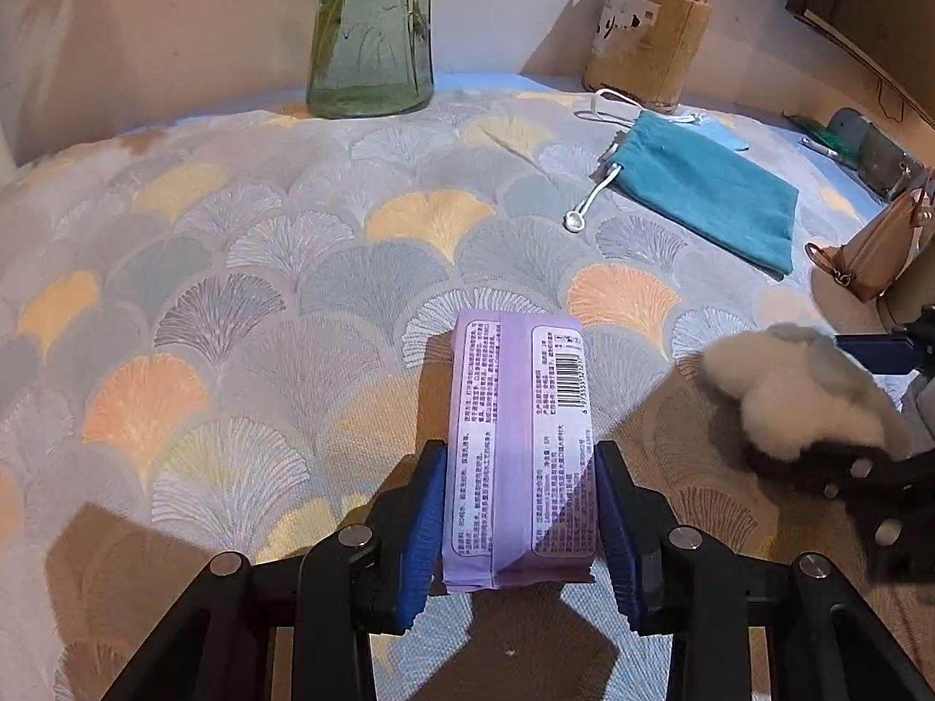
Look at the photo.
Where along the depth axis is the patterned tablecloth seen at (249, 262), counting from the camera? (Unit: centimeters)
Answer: 15.6 centimeters
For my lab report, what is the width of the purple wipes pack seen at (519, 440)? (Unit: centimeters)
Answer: 3.8 centimeters
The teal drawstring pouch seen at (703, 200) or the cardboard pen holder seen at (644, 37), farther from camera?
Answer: the cardboard pen holder
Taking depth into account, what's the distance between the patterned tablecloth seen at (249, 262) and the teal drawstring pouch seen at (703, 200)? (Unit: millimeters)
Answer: 246 millimeters
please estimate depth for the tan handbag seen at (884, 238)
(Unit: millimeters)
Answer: 200 millimeters
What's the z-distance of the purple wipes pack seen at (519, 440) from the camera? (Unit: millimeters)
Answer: 112 millimeters
